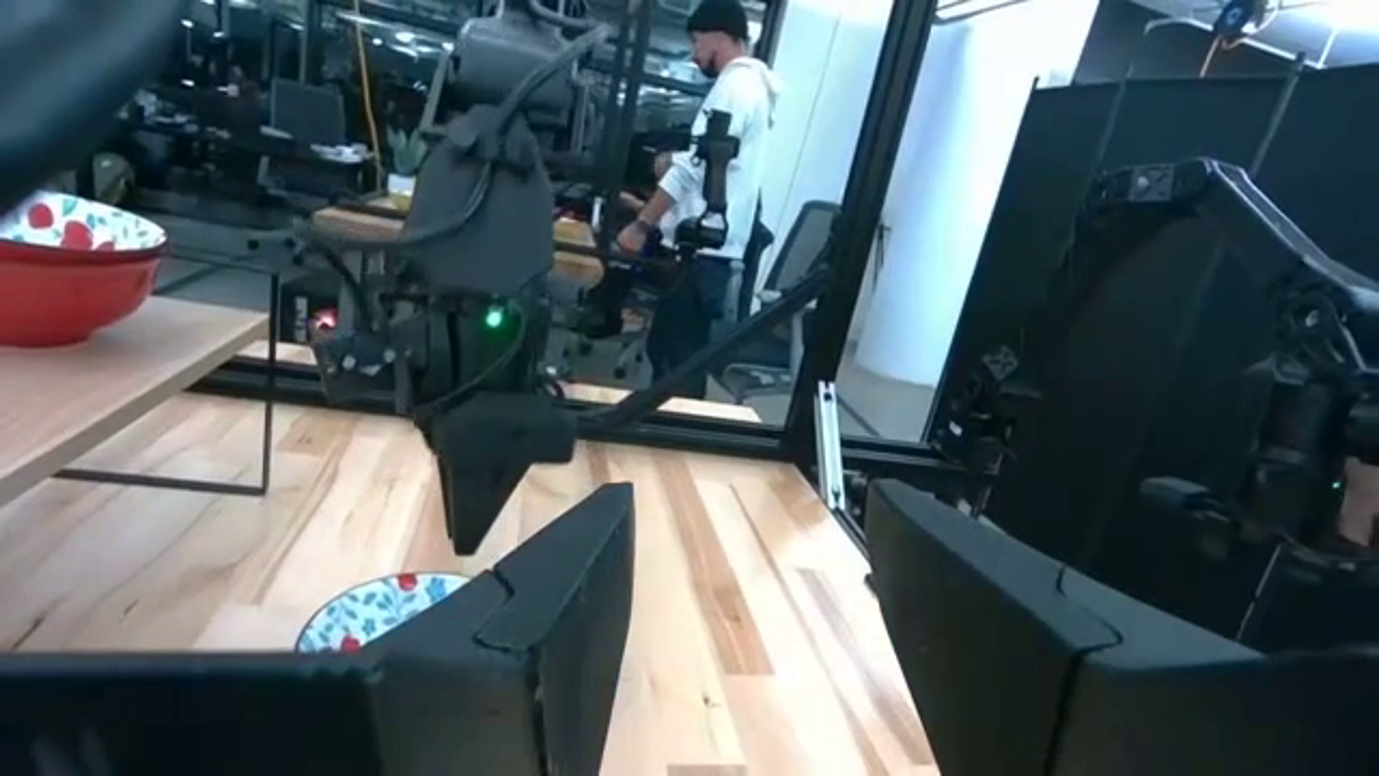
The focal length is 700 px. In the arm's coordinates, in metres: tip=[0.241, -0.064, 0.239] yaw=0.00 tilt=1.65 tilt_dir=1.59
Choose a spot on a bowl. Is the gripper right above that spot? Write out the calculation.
Bowl: at (65, 300)
Spot straight below the gripper: below the image
Offset right in the image ~ -0.325 m
Offset up in the image ~ 0.246 m
Image right, in the arm's axes = (cos(yaw), sin(yaw)) = (cos(0.00), sin(0.00)) = (1.000, 0.000)
Image up, in the arm's axes = (-sin(yaw), cos(yaw)) = (0.000, 1.000)
Move = offset right * image right + offset up * image up = -0.325 * (1.000, 0.000) + 0.246 * (0.000, 1.000) = (-0.325, 0.246) m
New position = tip + move = (0.241, -0.064) + (-0.325, 0.246) = (-0.084, 0.182) m
Distance to move = sqrt((-0.325)**2 + 0.246**2) = 0.408 m
Lined up (within 0.02 m)? 0.408 >= 0.02, so no
